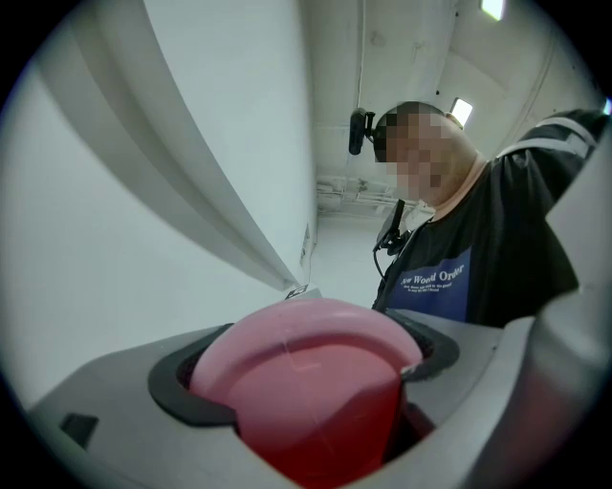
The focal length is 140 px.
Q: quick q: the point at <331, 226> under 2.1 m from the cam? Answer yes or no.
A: No.
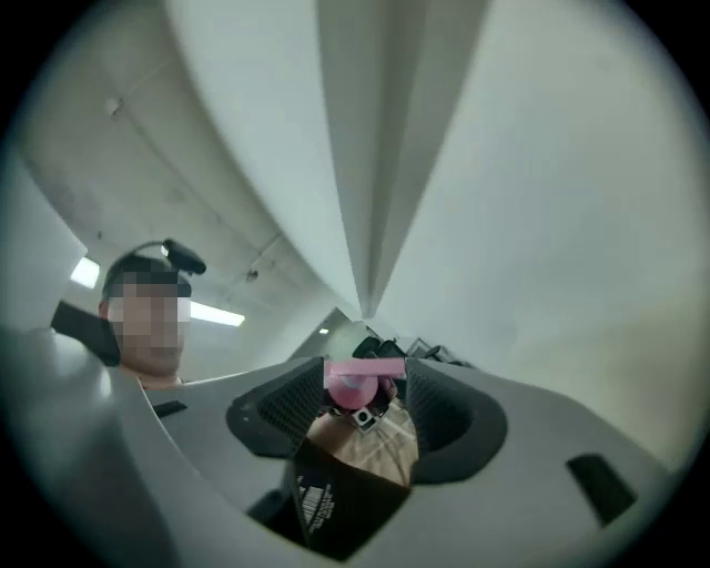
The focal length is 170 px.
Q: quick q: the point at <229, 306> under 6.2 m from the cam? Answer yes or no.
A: Yes.
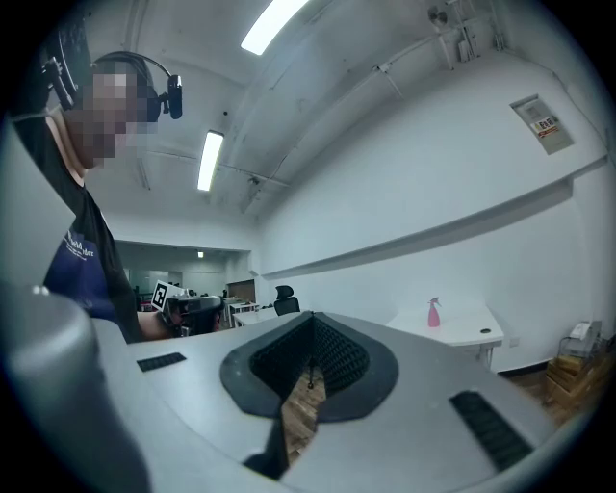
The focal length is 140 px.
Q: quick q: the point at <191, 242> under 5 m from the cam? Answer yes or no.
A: Yes.
